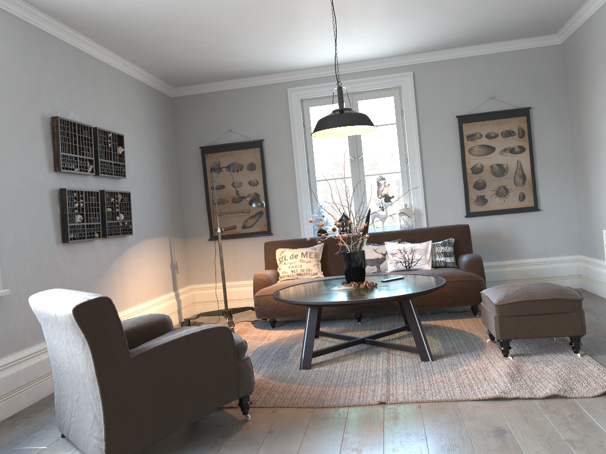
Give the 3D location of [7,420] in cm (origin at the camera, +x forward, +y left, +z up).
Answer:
(317, 178, -119)

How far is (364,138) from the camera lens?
6.07 m

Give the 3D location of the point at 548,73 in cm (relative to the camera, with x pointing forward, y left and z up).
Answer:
(570, -266, 163)

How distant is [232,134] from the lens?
6265 mm

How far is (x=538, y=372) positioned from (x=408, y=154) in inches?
131

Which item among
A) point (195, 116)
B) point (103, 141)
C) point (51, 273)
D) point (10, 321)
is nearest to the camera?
point (10, 321)

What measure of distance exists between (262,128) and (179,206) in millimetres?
1366

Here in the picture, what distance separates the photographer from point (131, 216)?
4957mm

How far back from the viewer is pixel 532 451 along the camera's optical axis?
216 centimetres

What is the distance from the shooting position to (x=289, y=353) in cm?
401

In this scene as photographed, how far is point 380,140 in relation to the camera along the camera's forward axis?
19.8 feet

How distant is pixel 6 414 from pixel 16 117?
6.38 feet

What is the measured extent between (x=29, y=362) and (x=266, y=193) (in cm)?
330

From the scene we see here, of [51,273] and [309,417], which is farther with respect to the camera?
[51,273]

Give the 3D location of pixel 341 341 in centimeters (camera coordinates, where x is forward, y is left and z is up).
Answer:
(428, -31, -96)

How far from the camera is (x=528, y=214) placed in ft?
18.9

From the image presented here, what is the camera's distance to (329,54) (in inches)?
219

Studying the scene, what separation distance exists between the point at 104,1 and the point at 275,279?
2.89m

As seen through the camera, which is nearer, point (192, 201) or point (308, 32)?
point (308, 32)

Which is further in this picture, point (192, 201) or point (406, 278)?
point (192, 201)

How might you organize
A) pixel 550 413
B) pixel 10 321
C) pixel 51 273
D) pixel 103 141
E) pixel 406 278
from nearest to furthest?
pixel 550 413
pixel 10 321
pixel 51 273
pixel 406 278
pixel 103 141

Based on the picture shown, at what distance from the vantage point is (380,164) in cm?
605

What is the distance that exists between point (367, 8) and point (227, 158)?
2555mm
